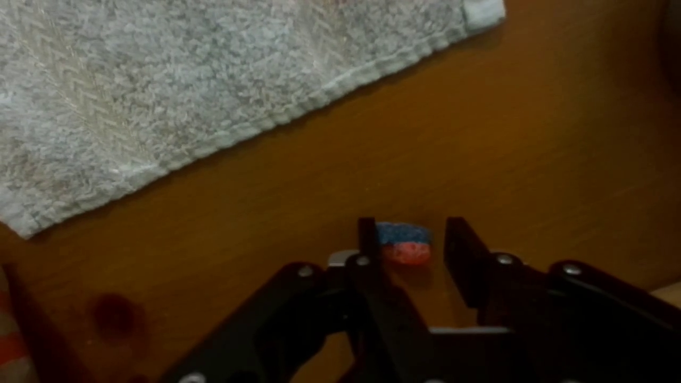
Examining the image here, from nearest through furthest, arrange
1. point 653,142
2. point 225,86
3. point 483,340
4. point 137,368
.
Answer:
point 483,340 → point 225,86 → point 653,142 → point 137,368

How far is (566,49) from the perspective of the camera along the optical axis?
15.5 cm

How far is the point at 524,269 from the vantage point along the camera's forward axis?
0.405 ft

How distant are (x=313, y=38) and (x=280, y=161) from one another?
0.05m

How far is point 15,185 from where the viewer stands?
16.0 centimetres

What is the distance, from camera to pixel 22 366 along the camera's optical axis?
174mm

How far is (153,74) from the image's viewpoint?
146mm

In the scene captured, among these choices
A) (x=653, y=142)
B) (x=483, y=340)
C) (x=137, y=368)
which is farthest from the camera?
(x=137, y=368)

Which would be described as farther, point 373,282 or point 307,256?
point 307,256

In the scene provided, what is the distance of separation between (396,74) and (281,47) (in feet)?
0.15

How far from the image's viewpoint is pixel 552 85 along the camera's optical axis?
6.30 inches

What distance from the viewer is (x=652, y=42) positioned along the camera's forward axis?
0.513ft

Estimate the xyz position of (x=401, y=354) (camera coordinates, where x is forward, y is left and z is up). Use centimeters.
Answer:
(7.8, -1.2, -3.2)

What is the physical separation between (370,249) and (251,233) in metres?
0.07

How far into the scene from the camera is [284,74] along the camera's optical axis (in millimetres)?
147

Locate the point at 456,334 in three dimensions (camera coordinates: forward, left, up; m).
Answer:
(0.096, -0.028, -0.034)

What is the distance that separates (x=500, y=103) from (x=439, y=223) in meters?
0.06

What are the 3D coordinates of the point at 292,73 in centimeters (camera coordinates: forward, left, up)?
(14.8, 1.9, 4.6)

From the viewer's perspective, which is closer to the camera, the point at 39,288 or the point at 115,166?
the point at 115,166

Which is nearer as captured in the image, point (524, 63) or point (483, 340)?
point (483, 340)

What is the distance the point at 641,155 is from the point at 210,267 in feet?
0.66

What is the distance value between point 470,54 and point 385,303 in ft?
0.35

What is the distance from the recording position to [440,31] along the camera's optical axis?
148 millimetres
